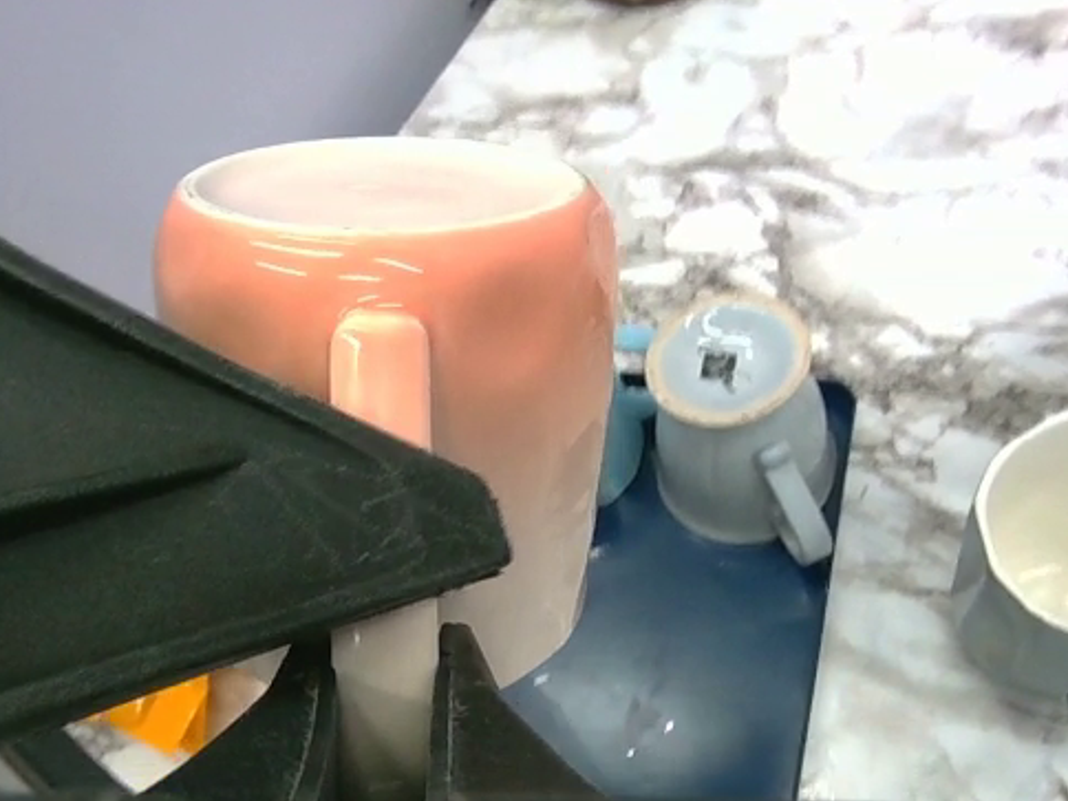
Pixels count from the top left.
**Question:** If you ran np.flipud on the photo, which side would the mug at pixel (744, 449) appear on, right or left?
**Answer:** Right

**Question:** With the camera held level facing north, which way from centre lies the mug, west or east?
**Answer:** East

